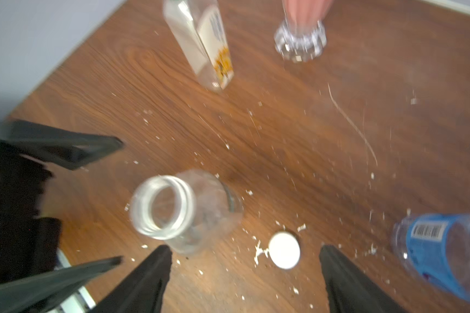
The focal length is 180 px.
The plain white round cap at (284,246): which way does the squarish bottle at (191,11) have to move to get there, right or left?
right
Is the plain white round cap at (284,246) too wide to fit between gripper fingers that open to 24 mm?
yes
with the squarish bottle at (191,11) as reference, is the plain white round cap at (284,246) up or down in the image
down
